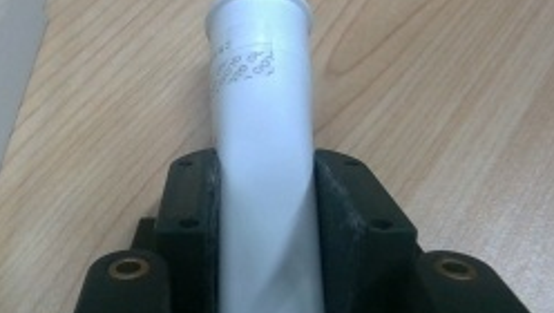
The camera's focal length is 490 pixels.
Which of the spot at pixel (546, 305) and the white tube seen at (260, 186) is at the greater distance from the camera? The spot at pixel (546, 305).
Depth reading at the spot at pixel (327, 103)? Roughly 13.2 centimeters.
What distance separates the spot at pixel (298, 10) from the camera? Around 9.8 centimeters.
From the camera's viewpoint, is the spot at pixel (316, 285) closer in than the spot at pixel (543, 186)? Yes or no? yes
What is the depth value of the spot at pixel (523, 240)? The spot at pixel (523, 240) sits about 11.8 centimeters away.
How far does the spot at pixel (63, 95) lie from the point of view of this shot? Approximately 12.8 centimeters.
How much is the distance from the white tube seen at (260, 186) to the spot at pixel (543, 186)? Just about 7.7 centimeters.
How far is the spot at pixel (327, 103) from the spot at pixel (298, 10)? Somewhere around 3.8 centimeters.
